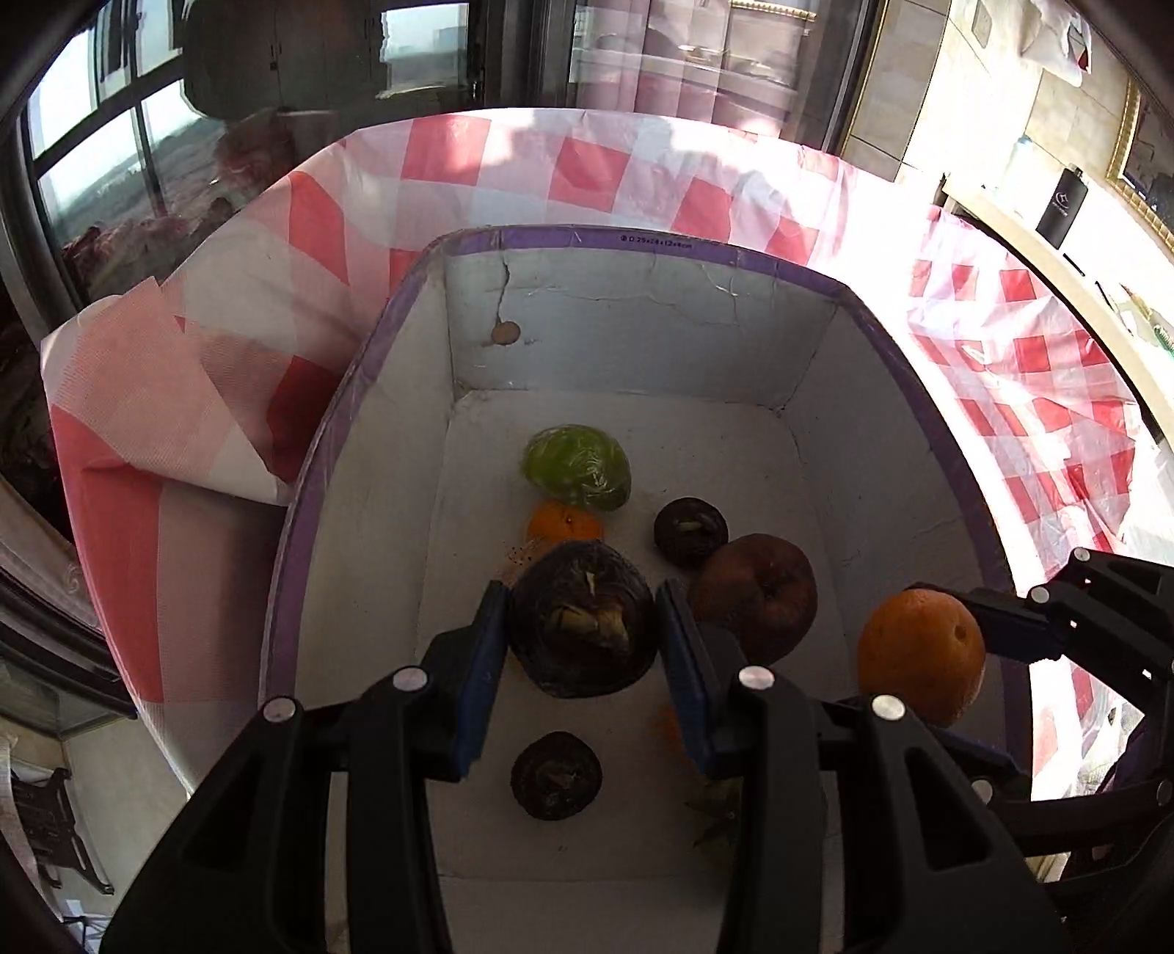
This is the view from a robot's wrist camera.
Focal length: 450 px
How wide is the green fruit from the gripper's point of view (inches)?

Around 2.2 inches

What distance is the small orange seen at [556, 521] from the camera at (inches)?

Around 8.5 inches

How far is the small orange seen at [556, 521] located from the green fruit seen at [577, 465] (inches)?

Around 1.1 inches

What's the depth of the green fruit in this frame (inches)?

Around 8.6 inches

